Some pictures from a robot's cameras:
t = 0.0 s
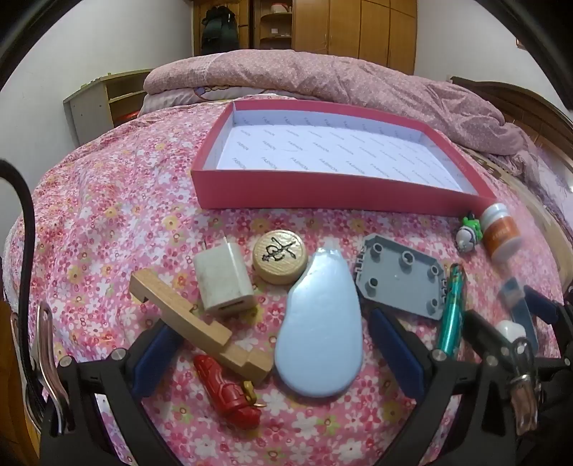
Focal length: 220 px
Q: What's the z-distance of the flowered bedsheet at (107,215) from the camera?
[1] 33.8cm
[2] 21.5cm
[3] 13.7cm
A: [3] 13.7cm
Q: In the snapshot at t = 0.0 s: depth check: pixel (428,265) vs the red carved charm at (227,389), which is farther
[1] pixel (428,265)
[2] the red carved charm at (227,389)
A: [1] pixel (428,265)
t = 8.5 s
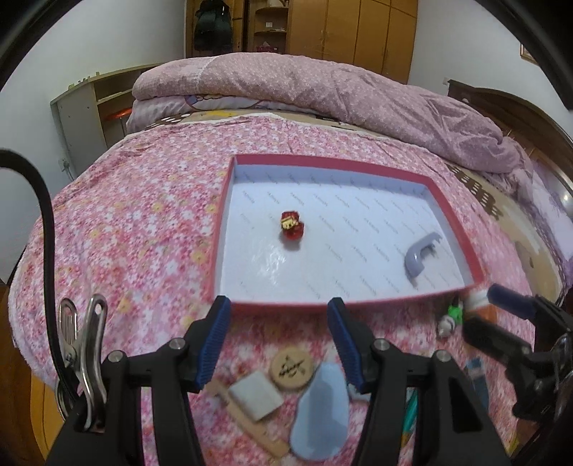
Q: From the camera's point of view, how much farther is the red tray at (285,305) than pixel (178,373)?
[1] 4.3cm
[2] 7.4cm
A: [2] 7.4cm
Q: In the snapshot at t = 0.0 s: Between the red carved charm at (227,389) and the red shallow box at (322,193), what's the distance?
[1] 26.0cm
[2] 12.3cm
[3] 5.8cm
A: [2] 12.3cm
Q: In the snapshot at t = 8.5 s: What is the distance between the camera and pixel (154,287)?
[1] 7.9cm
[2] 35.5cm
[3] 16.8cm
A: [3] 16.8cm
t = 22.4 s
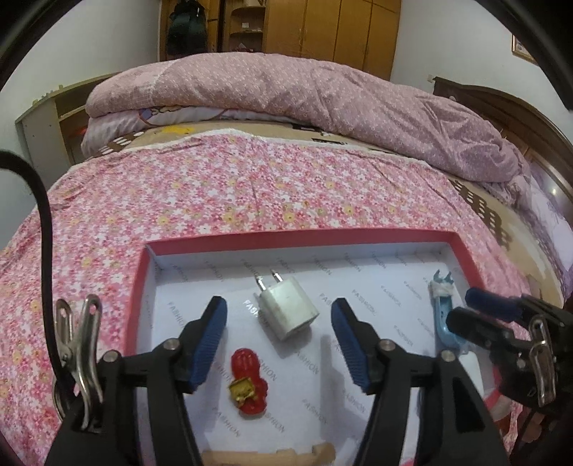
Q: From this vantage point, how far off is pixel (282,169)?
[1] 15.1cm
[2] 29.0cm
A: [2] 29.0cm
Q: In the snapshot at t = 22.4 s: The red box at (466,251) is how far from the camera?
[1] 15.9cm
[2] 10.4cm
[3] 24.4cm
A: [1] 15.9cm
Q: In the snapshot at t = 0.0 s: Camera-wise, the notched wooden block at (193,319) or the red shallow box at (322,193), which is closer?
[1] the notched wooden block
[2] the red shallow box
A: [1] the notched wooden block
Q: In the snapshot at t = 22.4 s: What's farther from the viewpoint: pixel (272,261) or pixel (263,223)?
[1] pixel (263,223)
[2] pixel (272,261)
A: [1] pixel (263,223)
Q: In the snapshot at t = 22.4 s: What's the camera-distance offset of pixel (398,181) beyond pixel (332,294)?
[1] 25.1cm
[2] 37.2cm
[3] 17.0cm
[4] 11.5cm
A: [3] 17.0cm
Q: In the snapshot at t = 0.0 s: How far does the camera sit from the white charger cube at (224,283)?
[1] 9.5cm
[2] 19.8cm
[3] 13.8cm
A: [1] 9.5cm
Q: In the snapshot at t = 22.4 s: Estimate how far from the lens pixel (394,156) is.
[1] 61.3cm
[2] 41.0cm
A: [2] 41.0cm
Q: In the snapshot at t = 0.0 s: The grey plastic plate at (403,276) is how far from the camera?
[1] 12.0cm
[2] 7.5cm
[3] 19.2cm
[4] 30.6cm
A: [1] 12.0cm
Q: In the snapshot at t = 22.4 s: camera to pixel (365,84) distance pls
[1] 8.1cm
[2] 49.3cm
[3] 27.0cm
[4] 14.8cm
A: [2] 49.3cm
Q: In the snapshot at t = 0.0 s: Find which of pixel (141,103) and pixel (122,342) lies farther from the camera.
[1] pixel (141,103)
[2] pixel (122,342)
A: [1] pixel (141,103)
